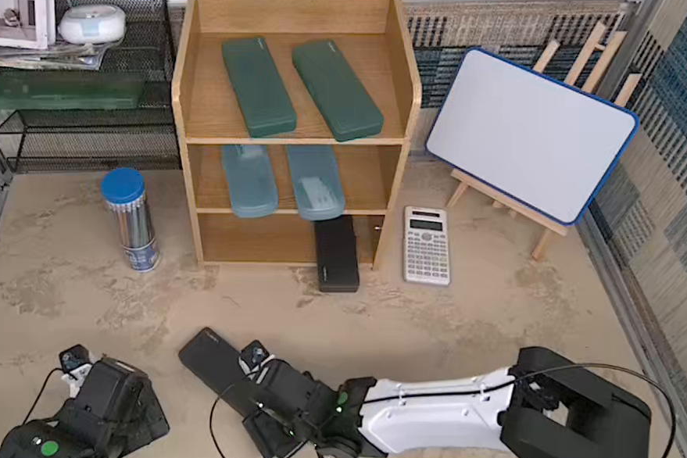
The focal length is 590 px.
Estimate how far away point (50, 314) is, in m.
1.015
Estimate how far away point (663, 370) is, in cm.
98.8
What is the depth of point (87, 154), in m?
1.242
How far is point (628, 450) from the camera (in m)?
0.478
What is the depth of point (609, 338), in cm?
97.5
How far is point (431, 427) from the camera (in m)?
0.562
